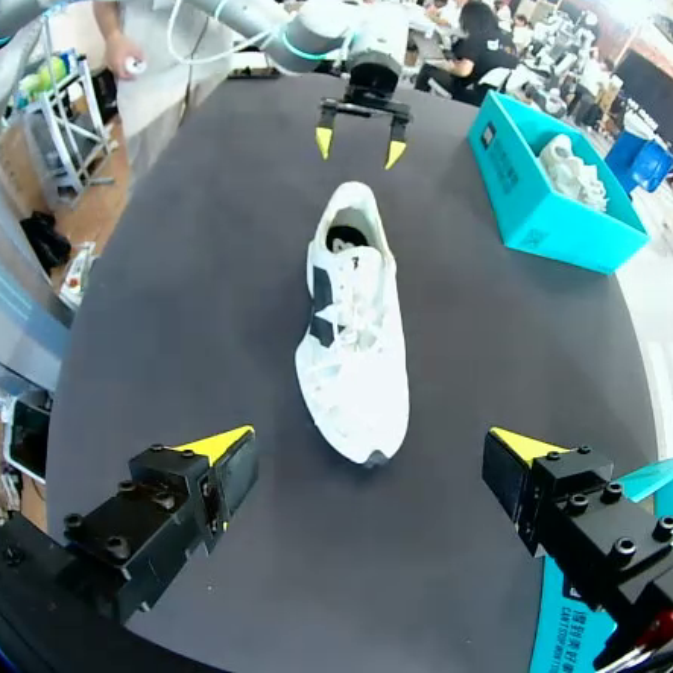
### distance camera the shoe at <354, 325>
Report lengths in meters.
Roughly 0.291 meters.

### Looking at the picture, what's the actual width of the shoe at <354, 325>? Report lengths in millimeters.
Probably around 92 millimeters.

